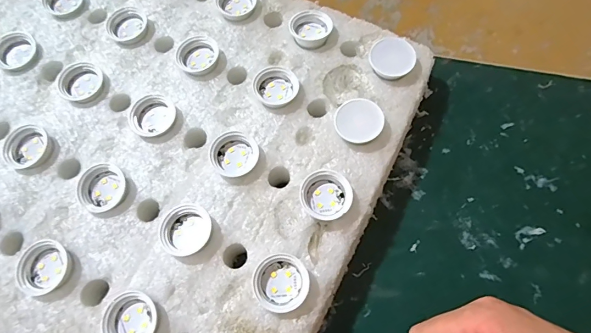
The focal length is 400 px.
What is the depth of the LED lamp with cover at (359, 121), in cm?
28.8
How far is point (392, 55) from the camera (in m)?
0.301
